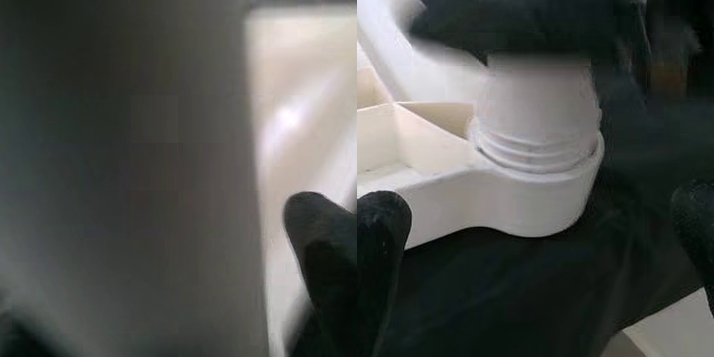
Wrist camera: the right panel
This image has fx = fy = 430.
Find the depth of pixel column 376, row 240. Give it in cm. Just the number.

7.9

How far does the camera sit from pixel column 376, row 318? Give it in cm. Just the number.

7.6

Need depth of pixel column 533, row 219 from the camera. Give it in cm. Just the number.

17.3

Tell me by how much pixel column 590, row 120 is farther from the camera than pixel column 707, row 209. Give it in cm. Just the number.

6.9

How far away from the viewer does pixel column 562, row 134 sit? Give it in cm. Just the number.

15.1

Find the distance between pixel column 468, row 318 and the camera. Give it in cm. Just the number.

15.8

